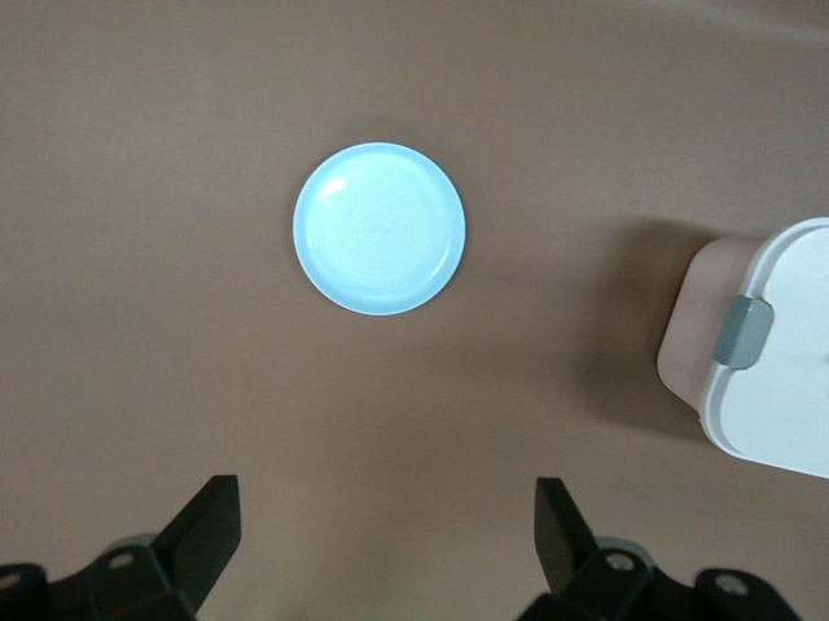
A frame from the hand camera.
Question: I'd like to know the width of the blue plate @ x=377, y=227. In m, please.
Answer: 0.188 metres

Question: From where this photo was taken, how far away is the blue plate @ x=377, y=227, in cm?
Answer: 55.7 centimetres

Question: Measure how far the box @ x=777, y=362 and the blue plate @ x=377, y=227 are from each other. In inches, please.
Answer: 16.4 inches

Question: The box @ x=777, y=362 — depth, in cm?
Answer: 46.4 centimetres

